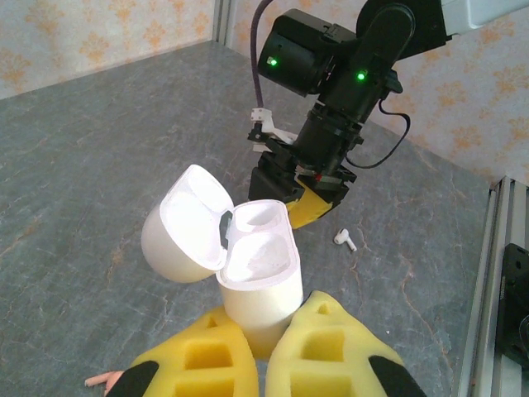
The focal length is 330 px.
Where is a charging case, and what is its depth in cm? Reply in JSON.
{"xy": [197, 237], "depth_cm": 7.9}
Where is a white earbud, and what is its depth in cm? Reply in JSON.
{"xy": [342, 237], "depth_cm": 42.5}
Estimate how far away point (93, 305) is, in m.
0.310
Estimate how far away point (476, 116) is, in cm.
62.3
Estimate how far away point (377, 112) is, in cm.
72.2
